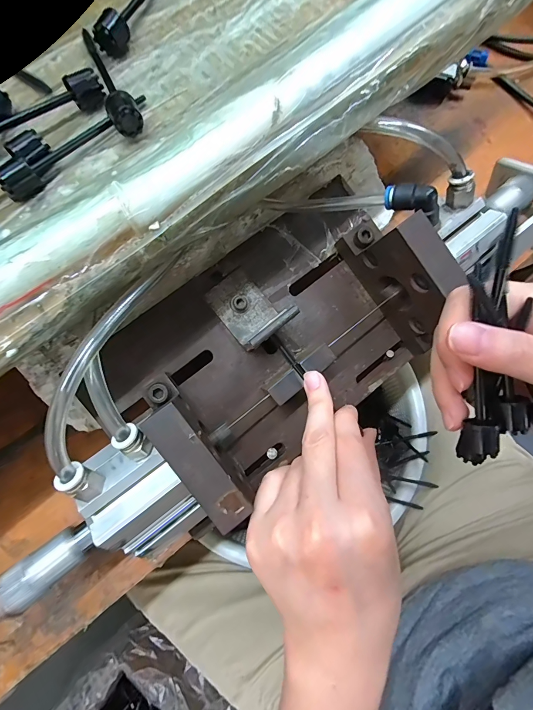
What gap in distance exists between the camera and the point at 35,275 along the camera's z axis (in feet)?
0.478

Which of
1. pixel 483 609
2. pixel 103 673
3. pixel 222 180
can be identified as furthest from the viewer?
pixel 103 673

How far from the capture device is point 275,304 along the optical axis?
0.823 ft

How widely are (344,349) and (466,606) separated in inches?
9.71

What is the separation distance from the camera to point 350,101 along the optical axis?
0.599 feet

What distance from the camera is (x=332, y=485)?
16.1 centimetres

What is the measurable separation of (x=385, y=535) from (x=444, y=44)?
26.6 centimetres

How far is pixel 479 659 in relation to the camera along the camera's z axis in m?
0.252

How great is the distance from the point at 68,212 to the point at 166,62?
0.392 feet

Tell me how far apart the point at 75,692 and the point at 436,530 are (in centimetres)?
50.3

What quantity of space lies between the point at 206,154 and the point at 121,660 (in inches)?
23.54

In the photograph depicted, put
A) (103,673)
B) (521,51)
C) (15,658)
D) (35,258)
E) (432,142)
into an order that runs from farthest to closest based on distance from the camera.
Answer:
(103,673) > (521,51) > (15,658) > (432,142) > (35,258)

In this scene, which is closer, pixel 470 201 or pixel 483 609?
pixel 470 201

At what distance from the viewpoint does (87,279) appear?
155 mm

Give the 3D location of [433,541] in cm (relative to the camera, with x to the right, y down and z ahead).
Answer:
(18.5, 20.7, 38.2)

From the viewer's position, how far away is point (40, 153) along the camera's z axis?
169mm

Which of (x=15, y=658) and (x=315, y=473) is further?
(x=15, y=658)

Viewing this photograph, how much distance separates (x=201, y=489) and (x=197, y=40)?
251 mm

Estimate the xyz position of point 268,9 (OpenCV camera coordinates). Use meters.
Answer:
(0.001, -0.205, 0.203)

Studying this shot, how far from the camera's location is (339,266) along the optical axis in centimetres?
26.0

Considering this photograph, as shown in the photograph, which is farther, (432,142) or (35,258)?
(432,142)

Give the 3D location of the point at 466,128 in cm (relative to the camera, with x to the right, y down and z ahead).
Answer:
(20.3, -23.1, 35.0)

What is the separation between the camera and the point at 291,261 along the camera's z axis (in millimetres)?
254
